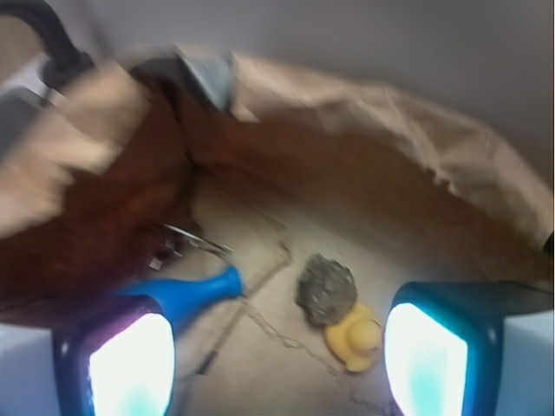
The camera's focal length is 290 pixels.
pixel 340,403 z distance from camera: 147 millimeters
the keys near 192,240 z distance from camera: 181 millimeters
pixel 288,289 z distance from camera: 171 millimeters
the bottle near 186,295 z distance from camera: 150 millimeters
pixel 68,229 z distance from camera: 153 millimeters
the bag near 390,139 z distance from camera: 109 millimeters
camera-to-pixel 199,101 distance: 99 millimeters
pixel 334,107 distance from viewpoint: 105 millimeters
